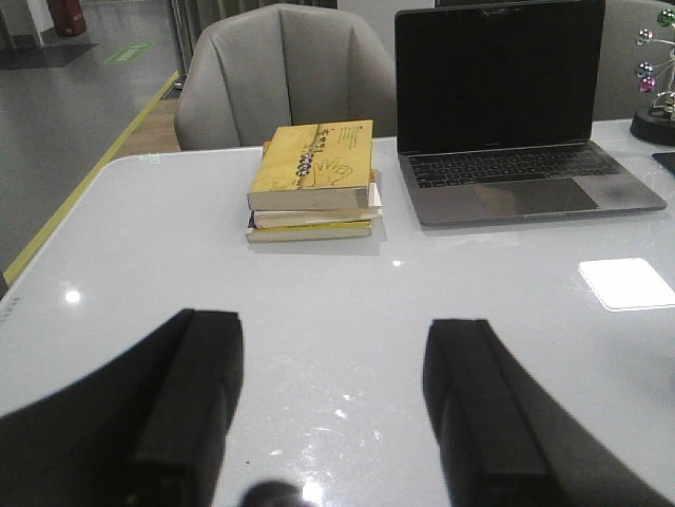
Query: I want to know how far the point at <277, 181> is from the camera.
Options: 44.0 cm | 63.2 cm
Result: 63.2 cm
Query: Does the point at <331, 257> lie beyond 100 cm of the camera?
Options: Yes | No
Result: No
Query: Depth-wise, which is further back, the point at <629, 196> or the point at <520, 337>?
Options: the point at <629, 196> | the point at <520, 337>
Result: the point at <629, 196>
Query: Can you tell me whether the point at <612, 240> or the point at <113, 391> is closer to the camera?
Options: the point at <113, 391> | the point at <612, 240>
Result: the point at <113, 391>
